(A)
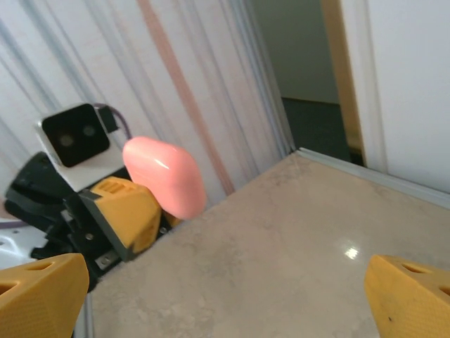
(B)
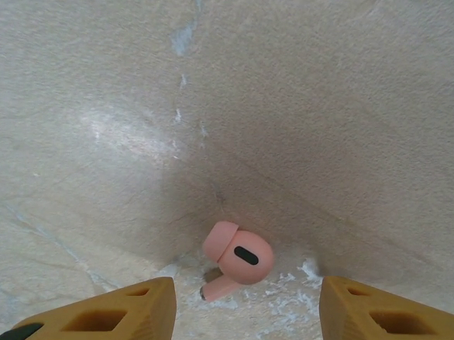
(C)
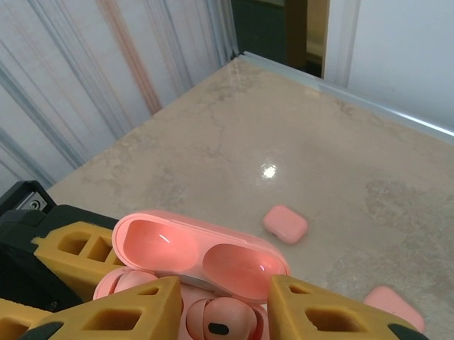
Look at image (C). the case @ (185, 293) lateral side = Left
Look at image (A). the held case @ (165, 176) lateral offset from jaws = 1.2 inches left
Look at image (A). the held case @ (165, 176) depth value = 5.5 inches
